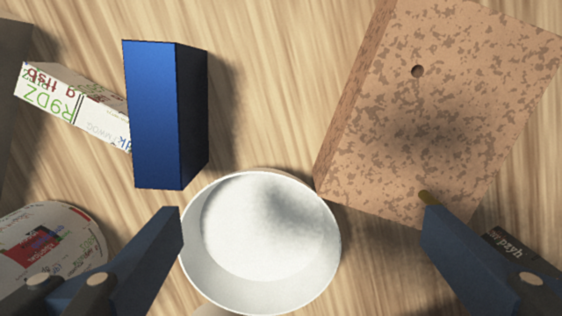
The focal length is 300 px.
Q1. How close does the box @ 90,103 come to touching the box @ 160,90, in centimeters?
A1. about 0.7cm

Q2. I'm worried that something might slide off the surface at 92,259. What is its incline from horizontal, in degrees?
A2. about 90°

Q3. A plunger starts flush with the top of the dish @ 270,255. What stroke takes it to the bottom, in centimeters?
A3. about 2.6cm

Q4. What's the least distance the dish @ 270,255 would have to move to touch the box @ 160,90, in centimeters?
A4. about 0.8cm

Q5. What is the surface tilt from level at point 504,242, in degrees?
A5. about 90°

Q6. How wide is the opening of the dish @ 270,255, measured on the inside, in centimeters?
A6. about 10.2cm

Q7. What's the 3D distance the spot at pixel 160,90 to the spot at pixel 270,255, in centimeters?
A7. about 14.0cm

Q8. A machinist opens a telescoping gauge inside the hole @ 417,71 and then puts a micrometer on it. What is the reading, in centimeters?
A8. about 0.6cm

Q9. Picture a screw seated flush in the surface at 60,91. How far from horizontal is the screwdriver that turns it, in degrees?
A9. about 90°

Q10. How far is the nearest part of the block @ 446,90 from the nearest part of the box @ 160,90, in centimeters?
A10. about 7.1cm

